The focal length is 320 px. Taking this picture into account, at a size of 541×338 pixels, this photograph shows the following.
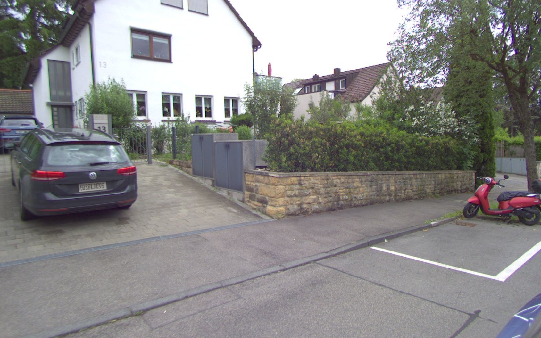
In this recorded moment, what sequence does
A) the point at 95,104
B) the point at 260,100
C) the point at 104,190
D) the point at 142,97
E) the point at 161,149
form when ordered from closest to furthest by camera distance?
the point at 104,190, the point at 260,100, the point at 95,104, the point at 161,149, the point at 142,97

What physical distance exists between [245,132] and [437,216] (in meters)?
10.2

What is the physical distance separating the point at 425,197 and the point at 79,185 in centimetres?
1058

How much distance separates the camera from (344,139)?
329 inches

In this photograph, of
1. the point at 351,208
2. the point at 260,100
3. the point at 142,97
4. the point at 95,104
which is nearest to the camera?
the point at 351,208

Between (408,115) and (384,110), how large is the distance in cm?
156

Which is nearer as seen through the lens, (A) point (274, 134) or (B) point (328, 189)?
(A) point (274, 134)

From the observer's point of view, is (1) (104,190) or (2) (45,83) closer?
(1) (104,190)

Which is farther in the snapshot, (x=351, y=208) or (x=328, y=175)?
(x=351, y=208)

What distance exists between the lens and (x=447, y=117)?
567 inches

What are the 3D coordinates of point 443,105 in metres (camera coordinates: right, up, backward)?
(7.96, 2.80, -14.61)

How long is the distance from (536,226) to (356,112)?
37.0 ft

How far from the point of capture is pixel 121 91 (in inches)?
586

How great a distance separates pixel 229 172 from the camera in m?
8.24

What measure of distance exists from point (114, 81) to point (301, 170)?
37.3 ft

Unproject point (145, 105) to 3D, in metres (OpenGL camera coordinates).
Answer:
(-6.25, 3.04, -15.80)

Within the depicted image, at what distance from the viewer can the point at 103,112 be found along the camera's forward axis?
38.2 ft

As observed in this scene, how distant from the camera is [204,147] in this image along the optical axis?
910 centimetres

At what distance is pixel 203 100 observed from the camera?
58.6 feet

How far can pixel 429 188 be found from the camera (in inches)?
456

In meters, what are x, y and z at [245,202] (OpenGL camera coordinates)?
(-0.61, -0.78, -7.71)

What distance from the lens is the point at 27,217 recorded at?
207 inches

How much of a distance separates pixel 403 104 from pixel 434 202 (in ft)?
22.5
